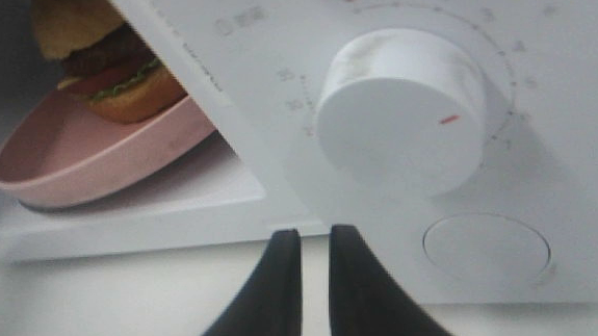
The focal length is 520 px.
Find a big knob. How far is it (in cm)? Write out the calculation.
Position in the image: (399, 120)
Edges: (321, 99), (484, 120)
Size in the image = sqrt((484 - 321)^2 + (120 - 99)^2) = 164 px
Real size ≈ 3.3 cm
Distance from the camera = focal length * real size / size in the image = 520 * 3.3 / 164 = 10.5 cm
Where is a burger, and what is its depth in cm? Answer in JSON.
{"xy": [112, 71], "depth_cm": 32.2}
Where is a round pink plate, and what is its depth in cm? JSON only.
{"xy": [67, 156], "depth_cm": 35.5}
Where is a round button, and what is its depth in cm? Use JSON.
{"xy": [492, 252], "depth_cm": 15.4}
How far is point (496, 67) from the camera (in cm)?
11.2
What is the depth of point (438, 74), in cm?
10.3
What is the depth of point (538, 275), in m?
0.156
